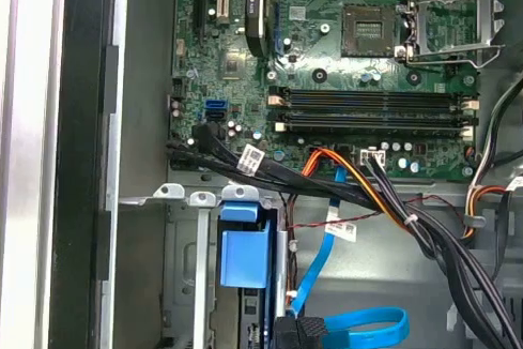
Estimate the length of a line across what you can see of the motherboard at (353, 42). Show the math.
Actual size ≈ 22.1 cm
Endpoints: (175, 36), (455, 46)
Size in the image = √((455 - 175)² + (46 - 36)²) = 280 px
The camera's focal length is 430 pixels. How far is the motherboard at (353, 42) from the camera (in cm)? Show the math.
Depth = focal length · actual size / size in the image = 430 · 22.1 / 280 = 33.9 cm
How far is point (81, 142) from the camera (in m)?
0.19
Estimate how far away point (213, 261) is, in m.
0.22
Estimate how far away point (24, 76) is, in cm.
37.5
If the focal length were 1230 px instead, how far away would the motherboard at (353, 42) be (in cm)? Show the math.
Depth = focal length · actual size / size in the image = 1230 · 22.1 / 280 = 97.1 cm
